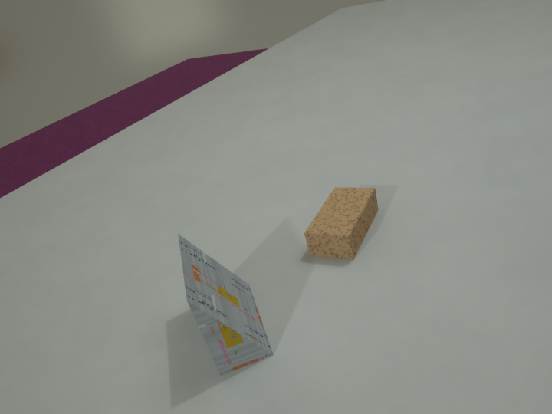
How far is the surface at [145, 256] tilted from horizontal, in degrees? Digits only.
0
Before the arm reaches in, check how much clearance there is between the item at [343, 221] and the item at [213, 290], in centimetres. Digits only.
5.4
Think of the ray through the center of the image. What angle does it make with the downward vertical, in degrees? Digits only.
61
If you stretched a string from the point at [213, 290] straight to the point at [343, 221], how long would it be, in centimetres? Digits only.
11.8
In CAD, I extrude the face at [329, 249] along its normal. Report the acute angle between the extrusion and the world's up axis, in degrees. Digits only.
90
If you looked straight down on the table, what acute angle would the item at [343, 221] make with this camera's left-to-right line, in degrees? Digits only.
63
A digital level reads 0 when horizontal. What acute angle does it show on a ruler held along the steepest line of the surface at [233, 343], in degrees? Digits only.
90
